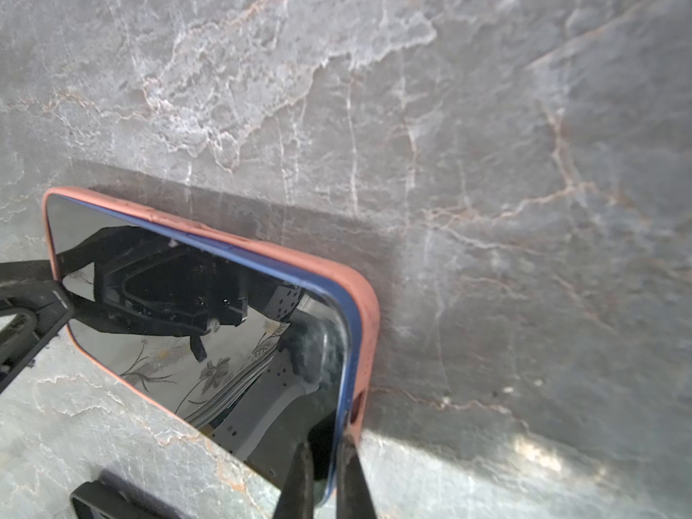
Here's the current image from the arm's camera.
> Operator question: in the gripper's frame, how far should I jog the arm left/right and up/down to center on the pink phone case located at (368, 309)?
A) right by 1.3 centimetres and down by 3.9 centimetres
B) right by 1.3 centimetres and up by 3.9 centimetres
B
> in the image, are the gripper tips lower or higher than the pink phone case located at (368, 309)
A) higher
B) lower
B
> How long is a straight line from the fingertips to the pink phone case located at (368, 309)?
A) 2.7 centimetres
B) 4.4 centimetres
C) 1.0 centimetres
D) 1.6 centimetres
B
